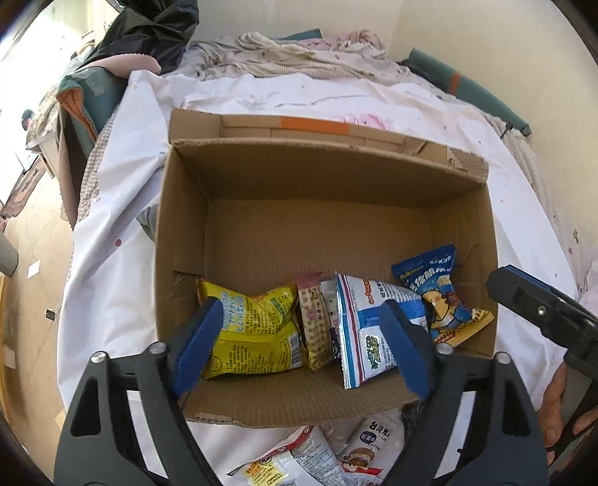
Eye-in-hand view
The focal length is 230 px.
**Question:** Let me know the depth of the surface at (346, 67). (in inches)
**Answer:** 25.1 in

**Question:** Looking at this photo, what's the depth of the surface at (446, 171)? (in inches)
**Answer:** 6.4 in

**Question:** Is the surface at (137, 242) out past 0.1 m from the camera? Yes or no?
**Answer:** yes

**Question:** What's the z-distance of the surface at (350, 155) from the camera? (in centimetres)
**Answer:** 15.2 cm

